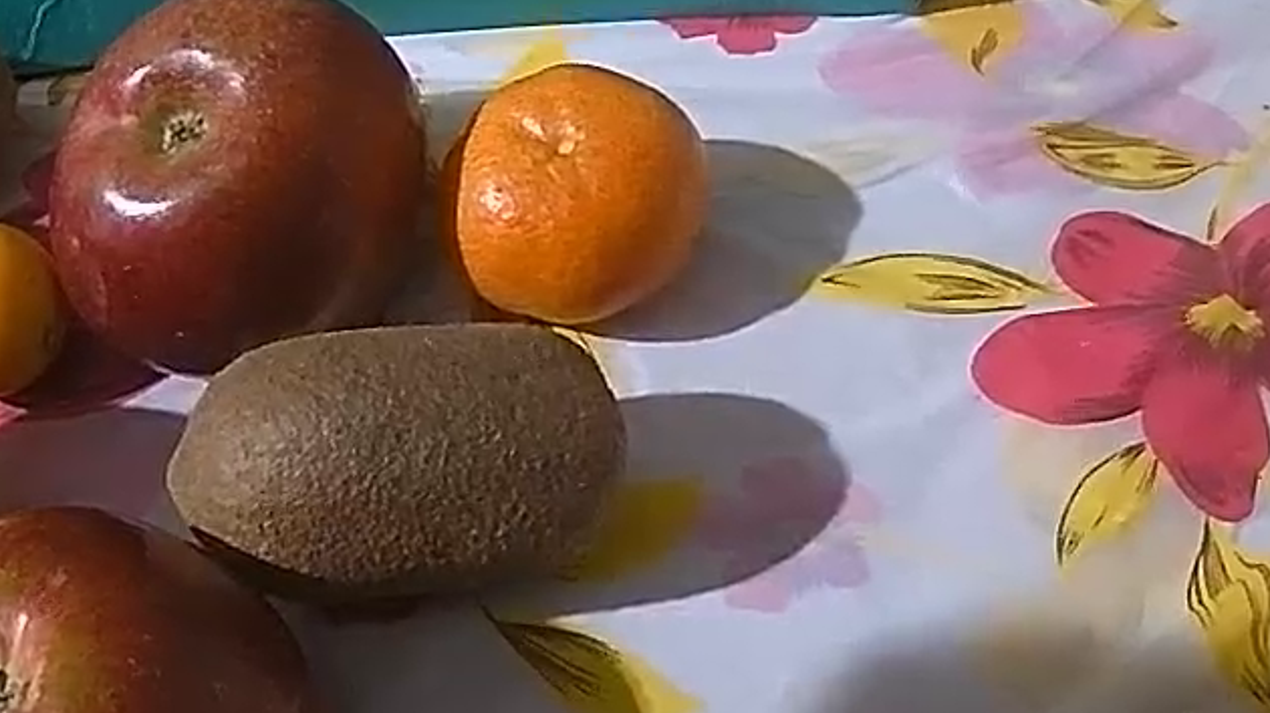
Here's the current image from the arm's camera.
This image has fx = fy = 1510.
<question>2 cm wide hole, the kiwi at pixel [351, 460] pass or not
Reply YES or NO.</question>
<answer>NO.</answer>
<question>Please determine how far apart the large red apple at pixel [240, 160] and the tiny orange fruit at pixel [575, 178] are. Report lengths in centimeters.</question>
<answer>5.4</answer>
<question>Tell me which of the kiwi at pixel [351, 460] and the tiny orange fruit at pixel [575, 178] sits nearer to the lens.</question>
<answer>kiwi</answer>
